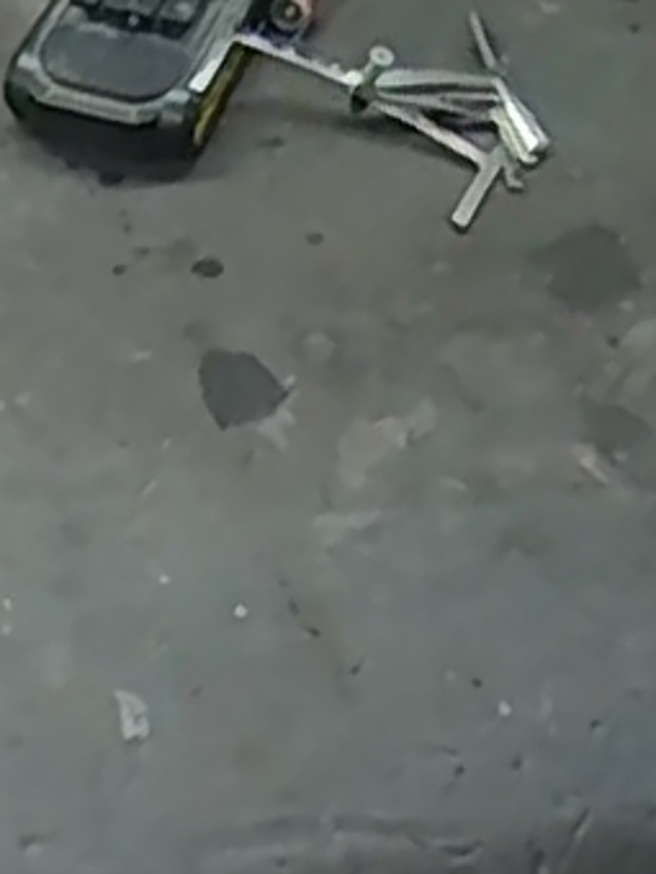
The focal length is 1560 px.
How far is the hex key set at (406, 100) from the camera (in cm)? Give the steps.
Opposite edges: (240, 34), (467, 230)
Physical span: about 11.2 cm
Apparent span = sqrt((467 - 240)^2 + (230 - 34)^2) = 300 px
Distance from the camera = focal length * physical span / apparent span = 1560 * 11.2 / 300 = 58.2 cm
